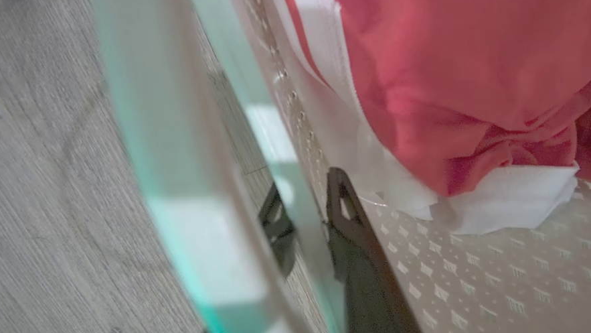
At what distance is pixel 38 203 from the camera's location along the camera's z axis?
0.852 ft

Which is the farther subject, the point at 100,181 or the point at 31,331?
the point at 31,331

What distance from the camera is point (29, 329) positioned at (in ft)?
0.986

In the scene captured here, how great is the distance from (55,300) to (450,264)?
309mm

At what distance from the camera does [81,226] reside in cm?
26.5

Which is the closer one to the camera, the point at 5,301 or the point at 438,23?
the point at 438,23

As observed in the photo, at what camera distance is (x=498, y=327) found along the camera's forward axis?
152mm

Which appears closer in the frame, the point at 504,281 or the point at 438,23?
the point at 438,23

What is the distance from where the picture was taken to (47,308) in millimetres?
292

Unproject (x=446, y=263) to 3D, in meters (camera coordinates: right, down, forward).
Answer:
(0.086, 0.055, 0.184)

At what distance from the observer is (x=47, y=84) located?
230mm

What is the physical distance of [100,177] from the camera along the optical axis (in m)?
0.252

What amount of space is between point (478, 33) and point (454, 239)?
0.120m

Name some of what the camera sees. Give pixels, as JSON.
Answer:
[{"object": "white side handle", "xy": [183, 107]}]

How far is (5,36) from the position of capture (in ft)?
0.718

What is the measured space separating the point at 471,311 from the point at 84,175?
0.267 meters

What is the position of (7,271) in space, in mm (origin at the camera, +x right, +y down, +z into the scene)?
(-232, 84, 280)
